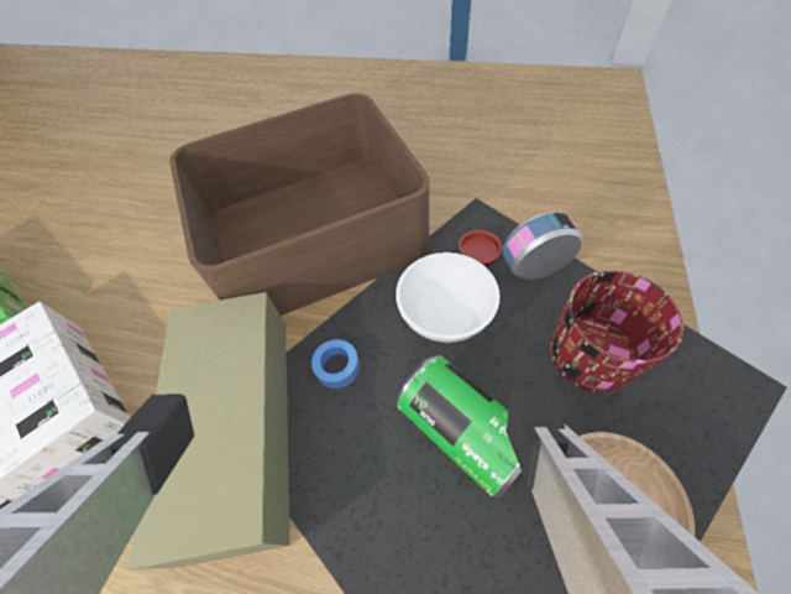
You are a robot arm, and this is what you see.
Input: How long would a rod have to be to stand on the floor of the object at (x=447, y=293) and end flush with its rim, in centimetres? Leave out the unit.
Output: 3.8
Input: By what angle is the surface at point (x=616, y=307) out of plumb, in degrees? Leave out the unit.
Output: 4
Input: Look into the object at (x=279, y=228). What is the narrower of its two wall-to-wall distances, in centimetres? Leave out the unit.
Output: 20.9
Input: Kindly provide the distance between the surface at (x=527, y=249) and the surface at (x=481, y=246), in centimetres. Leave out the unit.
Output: 9.6
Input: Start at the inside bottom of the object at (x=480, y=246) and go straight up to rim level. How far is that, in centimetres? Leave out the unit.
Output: 0.9
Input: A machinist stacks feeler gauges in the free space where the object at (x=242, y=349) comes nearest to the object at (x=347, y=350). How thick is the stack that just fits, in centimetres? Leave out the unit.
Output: 3.3
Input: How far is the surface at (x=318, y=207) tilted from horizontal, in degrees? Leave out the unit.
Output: 0
